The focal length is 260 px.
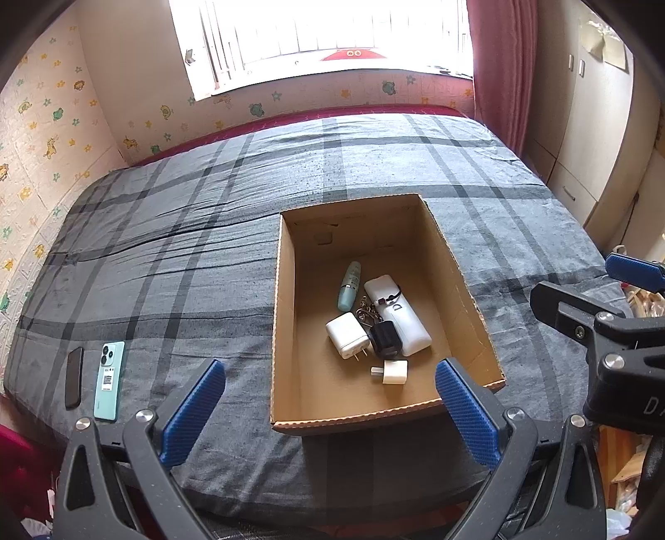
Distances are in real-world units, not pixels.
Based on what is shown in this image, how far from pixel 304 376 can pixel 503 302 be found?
343 millimetres

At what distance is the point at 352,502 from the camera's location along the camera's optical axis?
0.735 feet

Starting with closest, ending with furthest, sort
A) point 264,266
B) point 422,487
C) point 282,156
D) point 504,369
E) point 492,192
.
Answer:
point 422,487 → point 504,369 → point 264,266 → point 492,192 → point 282,156

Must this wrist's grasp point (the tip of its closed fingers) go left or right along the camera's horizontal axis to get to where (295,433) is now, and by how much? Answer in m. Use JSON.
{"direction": "left", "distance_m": 0.033}

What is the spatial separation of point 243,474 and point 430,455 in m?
0.236

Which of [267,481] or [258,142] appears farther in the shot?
[258,142]

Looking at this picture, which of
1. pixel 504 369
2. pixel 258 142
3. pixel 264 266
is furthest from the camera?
pixel 258 142

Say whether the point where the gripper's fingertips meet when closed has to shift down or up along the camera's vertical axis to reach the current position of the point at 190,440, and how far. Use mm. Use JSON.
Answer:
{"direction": "down", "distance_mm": 25}

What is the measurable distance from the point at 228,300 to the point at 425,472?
16.04 inches

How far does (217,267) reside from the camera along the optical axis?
1.580 feet

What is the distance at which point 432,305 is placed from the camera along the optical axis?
0.372m

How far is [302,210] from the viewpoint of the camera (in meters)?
0.376

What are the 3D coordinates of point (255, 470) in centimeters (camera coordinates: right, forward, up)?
(-9.1, 25.2, -23.1)

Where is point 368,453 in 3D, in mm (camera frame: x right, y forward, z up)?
(49, 260, -201)

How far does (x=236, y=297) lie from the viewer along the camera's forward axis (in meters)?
0.431

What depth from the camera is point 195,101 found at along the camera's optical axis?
99.1cm

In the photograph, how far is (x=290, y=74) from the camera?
0.951 metres

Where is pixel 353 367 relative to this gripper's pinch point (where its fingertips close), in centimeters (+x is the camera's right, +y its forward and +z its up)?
(3.5, 20.3, -7.4)

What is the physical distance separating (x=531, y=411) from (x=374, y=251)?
1.232ft

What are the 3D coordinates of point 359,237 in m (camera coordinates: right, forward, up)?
(0.053, 0.425, 0.083)

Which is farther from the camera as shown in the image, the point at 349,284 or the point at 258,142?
the point at 258,142

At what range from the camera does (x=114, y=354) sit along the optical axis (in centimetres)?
36.9

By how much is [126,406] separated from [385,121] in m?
1.124

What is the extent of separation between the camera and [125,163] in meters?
1.164

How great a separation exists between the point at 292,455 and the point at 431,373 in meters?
0.210

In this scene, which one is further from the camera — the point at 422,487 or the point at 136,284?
the point at 136,284

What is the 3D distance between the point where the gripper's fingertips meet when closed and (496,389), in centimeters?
18.0
